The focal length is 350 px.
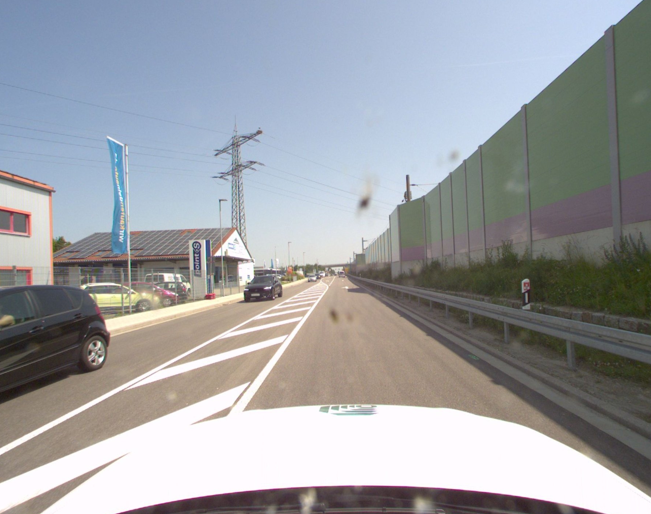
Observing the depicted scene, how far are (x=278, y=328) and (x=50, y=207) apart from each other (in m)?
20.8

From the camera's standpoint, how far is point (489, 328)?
8705 mm

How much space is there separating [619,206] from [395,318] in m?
6.59

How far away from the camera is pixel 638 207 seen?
24.1ft

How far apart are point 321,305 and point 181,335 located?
7.63m

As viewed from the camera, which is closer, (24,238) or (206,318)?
(206,318)

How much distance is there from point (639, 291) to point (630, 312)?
1.56ft

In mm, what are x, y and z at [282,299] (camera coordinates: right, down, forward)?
(-2735, 2731, 23080)

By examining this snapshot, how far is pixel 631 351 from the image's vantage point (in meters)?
3.83

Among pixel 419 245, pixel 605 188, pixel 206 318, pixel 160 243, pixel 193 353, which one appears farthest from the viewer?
pixel 160 243

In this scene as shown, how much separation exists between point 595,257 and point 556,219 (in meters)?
1.93

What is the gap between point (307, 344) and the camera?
773cm

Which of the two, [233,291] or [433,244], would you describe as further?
[233,291]

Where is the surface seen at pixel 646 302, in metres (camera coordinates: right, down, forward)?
(5.62, 0.78, 5.89)

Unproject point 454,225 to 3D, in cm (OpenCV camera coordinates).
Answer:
(724, -174, 1957)

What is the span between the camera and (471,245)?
16940mm

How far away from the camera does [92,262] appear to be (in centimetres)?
4148

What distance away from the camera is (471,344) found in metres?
7.23

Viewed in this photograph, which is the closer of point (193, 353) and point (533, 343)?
point (533, 343)

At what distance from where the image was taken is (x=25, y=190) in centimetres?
2133

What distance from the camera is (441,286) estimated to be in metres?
17.7

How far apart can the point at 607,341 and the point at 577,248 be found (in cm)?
597

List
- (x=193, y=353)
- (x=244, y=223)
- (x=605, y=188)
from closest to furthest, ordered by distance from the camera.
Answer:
1. (x=193, y=353)
2. (x=605, y=188)
3. (x=244, y=223)
